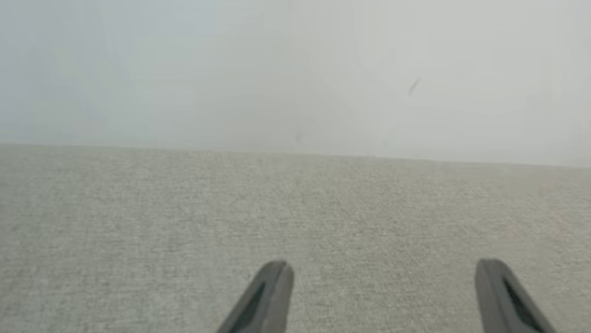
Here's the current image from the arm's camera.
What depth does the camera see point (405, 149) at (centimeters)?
~53.2cm
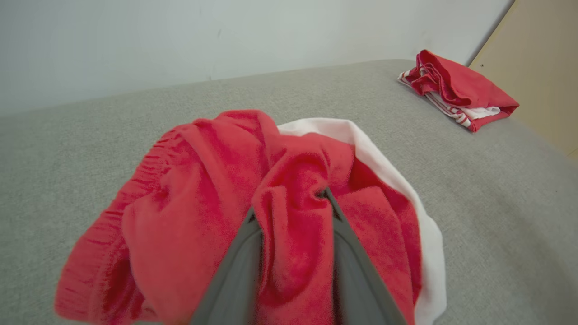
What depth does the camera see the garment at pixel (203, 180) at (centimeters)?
~10.1cm
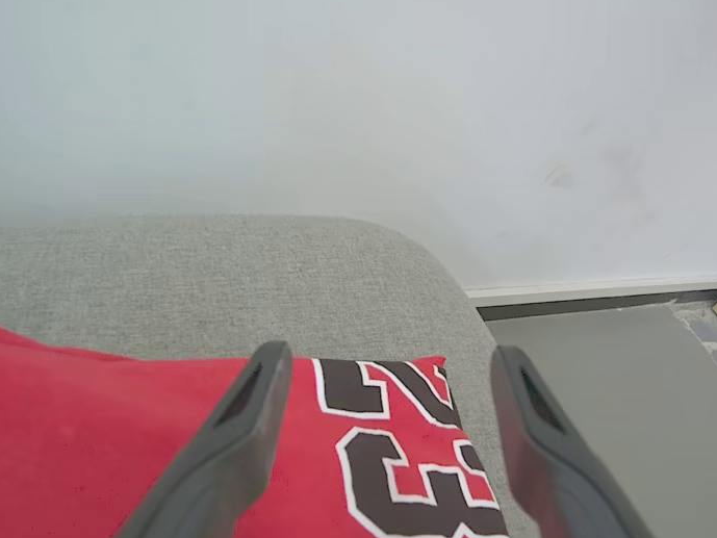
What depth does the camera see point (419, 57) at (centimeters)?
~39.8cm
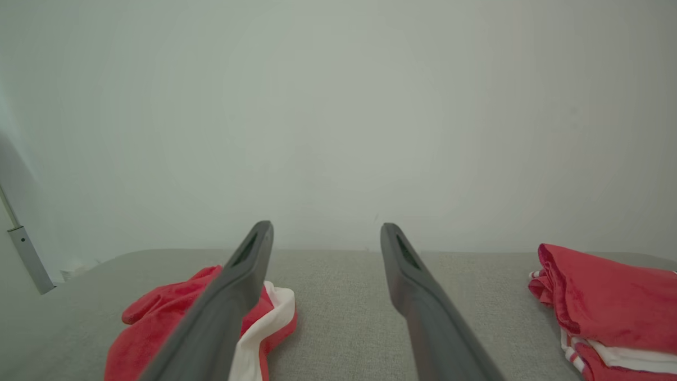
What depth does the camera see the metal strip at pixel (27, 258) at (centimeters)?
~87.4cm
